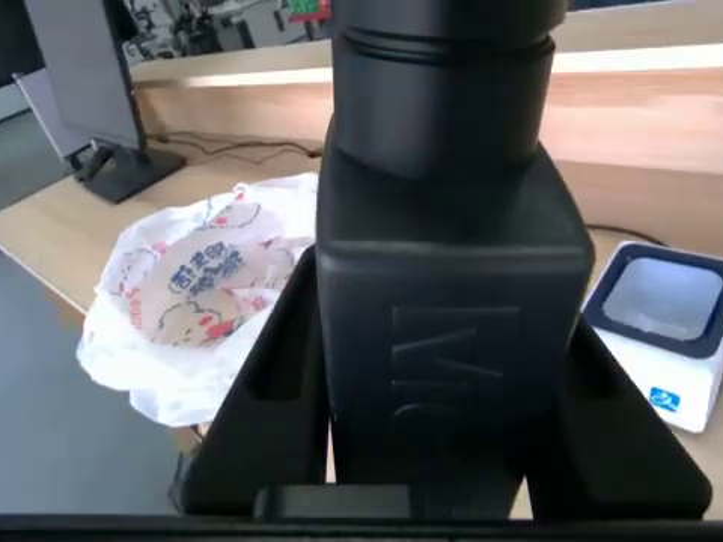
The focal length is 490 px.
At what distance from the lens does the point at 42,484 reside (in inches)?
65.21

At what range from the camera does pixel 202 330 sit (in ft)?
1.875

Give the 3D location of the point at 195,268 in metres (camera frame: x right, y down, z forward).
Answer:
(-0.216, -0.002, 0.653)

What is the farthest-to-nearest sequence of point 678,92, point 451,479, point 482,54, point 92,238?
point 92,238, point 678,92, point 451,479, point 482,54

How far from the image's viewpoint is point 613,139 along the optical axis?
57.4 centimetres

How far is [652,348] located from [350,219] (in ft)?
1.069

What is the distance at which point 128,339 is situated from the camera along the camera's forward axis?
0.462 m

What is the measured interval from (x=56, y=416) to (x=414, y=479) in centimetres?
219.3

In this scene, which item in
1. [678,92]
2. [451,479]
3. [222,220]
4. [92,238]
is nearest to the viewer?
[451,479]

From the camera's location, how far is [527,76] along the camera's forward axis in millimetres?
64

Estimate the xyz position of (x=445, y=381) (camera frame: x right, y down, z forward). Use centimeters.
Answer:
(1.2, 1.7, 7.4)

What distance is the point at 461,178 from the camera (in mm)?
70

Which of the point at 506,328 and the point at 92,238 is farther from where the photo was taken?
the point at 92,238

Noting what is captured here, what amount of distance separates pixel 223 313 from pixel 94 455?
4.785 ft

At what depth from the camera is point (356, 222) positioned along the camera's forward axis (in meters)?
0.065

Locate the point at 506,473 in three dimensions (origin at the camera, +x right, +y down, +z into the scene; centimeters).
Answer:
(2.6, 3.6, 8.8)

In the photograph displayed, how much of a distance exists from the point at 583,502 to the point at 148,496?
1734 millimetres

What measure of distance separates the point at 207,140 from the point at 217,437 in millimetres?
1163

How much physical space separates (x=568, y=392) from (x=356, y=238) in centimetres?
4.7

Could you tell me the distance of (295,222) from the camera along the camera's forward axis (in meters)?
0.600

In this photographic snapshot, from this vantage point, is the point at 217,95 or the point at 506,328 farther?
the point at 217,95

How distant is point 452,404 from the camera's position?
0.077 meters
